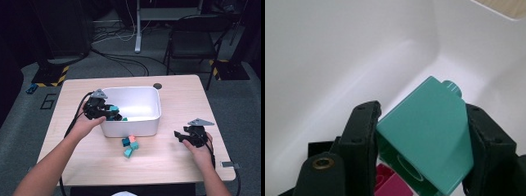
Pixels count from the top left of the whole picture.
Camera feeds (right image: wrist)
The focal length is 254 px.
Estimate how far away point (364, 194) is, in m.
0.078
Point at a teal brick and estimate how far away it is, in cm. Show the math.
Location: (426, 138)
Endpoints: (398, 173), (466, 106)
Apparent size = sqrt((466 - 398)**2 + (173 - 106)**2) = 95 px
Actual size ~ 3.6 cm
Distance = focal length * actual size / apparent size = 254 * 3.6 / 95 = 9.6 cm
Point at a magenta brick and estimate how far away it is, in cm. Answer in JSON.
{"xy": [393, 188], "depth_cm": 20.9}
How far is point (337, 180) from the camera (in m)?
0.064
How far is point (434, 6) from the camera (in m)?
0.276
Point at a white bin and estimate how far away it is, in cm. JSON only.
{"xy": [293, 58], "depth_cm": 20.5}
